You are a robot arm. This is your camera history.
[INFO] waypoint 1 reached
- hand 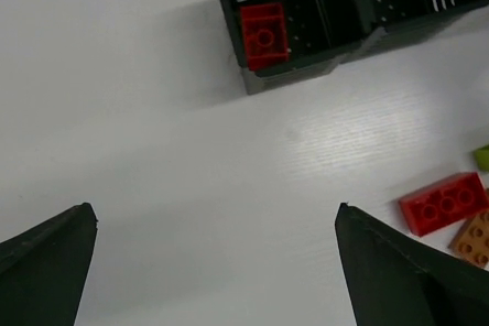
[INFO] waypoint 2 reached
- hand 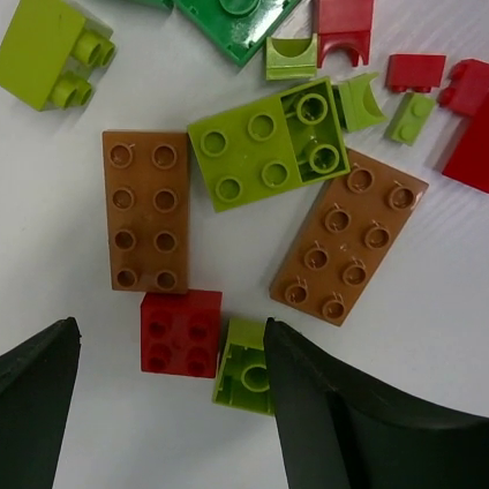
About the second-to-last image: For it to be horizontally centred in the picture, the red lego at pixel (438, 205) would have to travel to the left.
